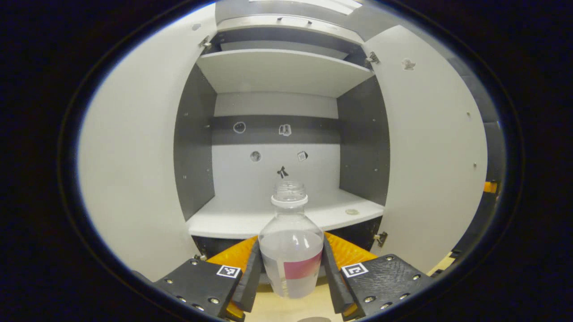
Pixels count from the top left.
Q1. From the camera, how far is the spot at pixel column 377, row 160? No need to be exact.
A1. 36 centimeters

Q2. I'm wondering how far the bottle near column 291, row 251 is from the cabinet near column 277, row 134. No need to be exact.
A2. 47 centimeters

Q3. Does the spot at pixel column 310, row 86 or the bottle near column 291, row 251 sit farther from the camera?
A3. the spot at pixel column 310, row 86

